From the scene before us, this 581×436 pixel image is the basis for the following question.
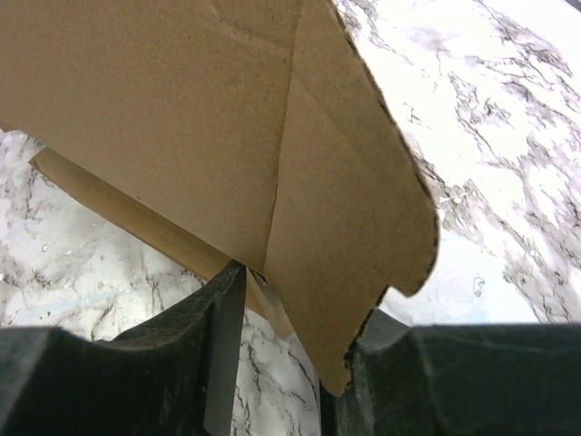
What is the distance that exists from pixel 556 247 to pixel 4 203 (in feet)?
1.21

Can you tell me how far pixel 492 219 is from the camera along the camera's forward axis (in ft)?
0.76

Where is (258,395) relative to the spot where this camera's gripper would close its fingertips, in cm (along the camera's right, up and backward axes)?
(-1.1, -7.2, -3.3)

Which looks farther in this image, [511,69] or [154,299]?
[511,69]

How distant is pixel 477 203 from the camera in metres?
0.24

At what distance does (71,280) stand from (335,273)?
0.20m

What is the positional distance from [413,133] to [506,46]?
0.482ft

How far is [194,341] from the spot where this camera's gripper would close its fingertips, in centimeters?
8.2

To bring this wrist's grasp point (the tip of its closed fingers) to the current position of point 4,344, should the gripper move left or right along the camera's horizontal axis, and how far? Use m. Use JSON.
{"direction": "left", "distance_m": 0.020}

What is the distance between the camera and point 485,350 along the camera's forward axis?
0.03m

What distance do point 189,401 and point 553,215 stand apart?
25.5cm

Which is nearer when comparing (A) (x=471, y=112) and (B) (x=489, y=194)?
(B) (x=489, y=194)

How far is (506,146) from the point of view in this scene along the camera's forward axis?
0.856 ft

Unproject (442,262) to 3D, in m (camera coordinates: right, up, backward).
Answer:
(0.091, -0.026, -0.216)

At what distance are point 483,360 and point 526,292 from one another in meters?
0.21

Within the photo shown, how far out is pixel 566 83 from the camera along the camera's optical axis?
0.29 metres

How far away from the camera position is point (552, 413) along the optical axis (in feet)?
0.10

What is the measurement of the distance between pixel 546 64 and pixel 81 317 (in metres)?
0.41

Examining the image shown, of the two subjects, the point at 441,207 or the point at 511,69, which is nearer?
the point at 441,207

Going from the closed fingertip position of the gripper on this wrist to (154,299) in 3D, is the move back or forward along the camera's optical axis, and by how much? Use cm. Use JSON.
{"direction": "forward", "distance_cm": 6.1}

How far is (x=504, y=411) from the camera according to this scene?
30 millimetres

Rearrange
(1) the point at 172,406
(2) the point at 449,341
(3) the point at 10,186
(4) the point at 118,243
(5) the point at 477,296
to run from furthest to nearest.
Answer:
(3) the point at 10,186 → (4) the point at 118,243 → (5) the point at 477,296 → (1) the point at 172,406 → (2) the point at 449,341

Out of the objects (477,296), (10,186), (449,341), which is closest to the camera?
(449,341)

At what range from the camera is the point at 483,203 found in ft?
0.78

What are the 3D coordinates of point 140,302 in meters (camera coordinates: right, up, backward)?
(-0.090, -0.048, -0.210)

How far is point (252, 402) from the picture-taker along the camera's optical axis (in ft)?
0.59

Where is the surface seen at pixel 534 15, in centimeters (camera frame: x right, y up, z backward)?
(23.7, 19.9, -34.6)
